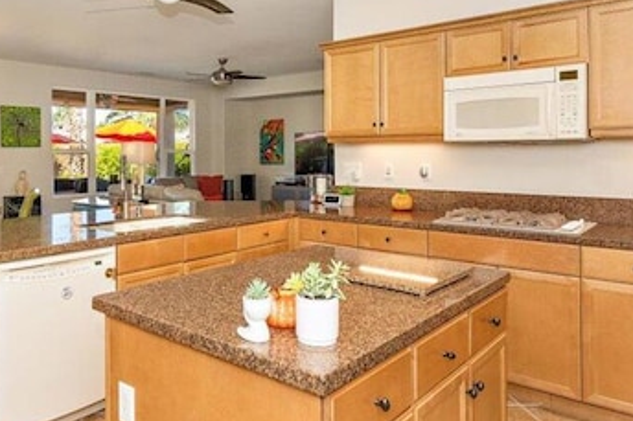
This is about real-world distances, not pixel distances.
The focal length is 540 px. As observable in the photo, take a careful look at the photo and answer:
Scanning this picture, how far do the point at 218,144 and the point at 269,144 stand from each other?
1004 millimetres

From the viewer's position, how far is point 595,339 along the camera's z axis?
2.88 meters

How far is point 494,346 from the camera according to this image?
1883 mm

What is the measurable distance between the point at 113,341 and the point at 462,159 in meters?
2.93

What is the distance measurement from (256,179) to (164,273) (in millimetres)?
7056

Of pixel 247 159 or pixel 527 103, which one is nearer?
pixel 527 103

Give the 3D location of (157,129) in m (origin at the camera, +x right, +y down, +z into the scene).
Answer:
(-2.78, -1.41, 9.07)

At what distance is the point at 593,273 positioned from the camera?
284 cm

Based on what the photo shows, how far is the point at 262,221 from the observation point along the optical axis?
11.7 ft

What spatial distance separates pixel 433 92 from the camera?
12.0 feet

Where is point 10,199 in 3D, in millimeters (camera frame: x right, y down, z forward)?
(-4109, -136, 6795)

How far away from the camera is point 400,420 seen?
4.48 feet

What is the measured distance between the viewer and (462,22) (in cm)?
348

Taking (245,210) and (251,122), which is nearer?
(245,210)

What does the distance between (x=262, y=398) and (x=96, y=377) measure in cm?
178

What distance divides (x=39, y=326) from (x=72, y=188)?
6031 mm

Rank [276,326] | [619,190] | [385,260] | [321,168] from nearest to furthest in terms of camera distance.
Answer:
[276,326], [385,260], [619,190], [321,168]

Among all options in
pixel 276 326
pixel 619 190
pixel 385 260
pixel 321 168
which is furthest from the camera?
pixel 321 168

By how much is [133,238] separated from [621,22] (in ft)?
9.12

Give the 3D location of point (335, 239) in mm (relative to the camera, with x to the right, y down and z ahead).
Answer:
(108, 184, 3731)

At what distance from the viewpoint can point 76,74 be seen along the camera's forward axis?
298 inches

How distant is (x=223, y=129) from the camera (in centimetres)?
1008

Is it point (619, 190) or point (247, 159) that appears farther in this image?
point (247, 159)
